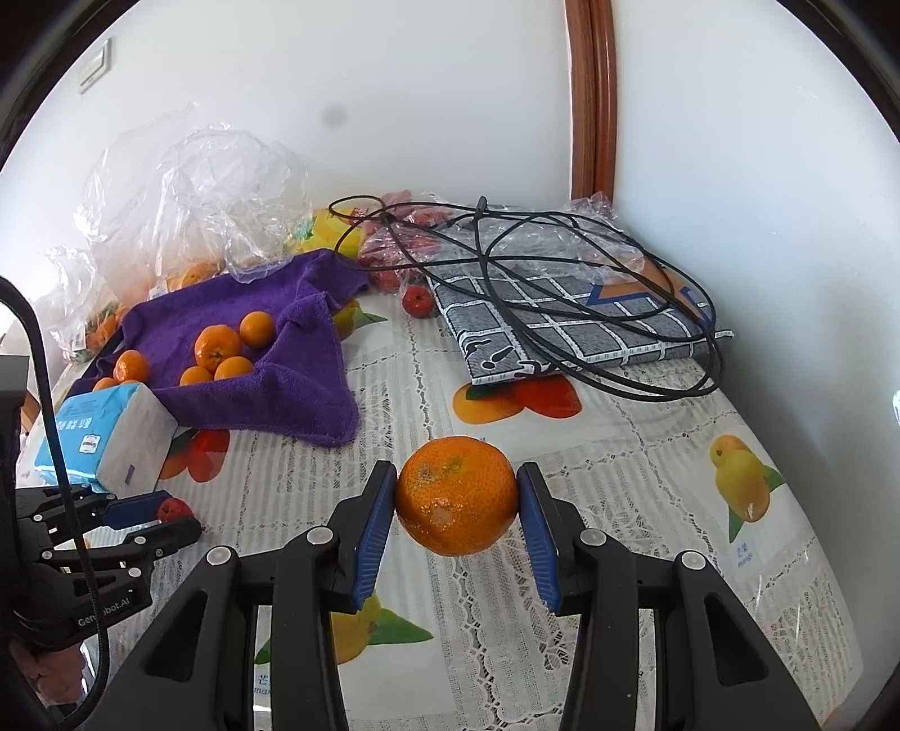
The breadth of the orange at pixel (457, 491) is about 4.0 centimetres.
